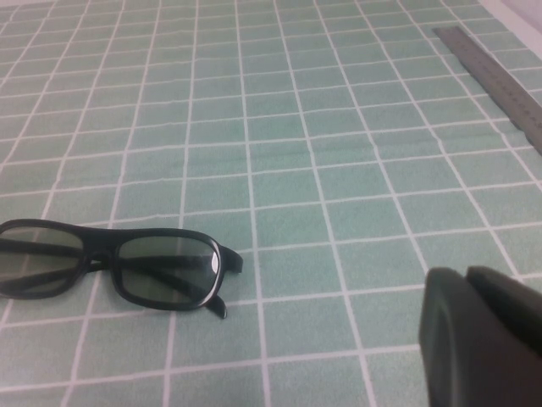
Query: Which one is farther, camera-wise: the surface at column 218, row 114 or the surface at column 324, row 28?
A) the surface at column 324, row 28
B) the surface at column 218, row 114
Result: A
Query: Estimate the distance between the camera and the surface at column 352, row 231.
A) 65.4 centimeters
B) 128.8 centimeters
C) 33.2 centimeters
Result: C
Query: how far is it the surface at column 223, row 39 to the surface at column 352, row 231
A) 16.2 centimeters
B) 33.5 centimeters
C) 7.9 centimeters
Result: B
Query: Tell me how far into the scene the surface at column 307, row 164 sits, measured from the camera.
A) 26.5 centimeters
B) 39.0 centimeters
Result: B
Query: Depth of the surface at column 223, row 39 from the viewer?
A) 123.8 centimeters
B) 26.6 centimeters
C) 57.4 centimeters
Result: C
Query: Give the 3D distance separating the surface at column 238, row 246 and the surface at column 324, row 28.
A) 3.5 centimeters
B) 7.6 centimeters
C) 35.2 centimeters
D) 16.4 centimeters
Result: C
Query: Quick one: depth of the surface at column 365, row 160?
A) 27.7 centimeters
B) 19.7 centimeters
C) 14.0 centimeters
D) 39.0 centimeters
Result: D
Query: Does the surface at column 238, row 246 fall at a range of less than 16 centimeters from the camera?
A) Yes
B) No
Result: B
